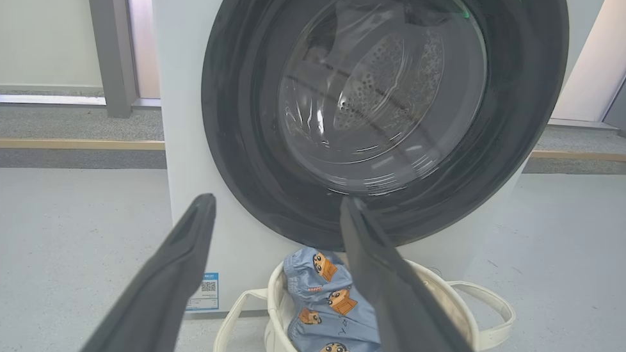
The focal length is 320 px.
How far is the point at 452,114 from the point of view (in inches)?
19.50

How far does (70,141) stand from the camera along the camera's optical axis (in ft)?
3.31

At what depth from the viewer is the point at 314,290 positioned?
1.595ft

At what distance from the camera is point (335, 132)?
1.606 feet

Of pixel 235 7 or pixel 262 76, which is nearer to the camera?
pixel 235 7

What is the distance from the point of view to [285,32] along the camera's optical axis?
1.199ft

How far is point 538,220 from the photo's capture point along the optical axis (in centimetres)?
114.8

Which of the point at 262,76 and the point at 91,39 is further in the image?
the point at 91,39

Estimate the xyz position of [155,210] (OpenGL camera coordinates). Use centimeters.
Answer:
(-47.2, -10.4, -90.2)

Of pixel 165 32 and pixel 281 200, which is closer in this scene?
pixel 165 32

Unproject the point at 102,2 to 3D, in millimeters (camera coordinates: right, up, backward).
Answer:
(-704, 582, -963)

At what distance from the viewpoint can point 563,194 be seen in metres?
1.35

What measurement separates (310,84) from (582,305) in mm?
909

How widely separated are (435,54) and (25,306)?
2.894ft

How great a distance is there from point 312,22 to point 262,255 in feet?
1.25

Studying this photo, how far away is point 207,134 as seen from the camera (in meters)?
0.39

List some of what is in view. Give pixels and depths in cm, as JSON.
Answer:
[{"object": "door", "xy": [244, 107], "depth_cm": 39.0}]

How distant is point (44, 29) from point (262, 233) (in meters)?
1.20
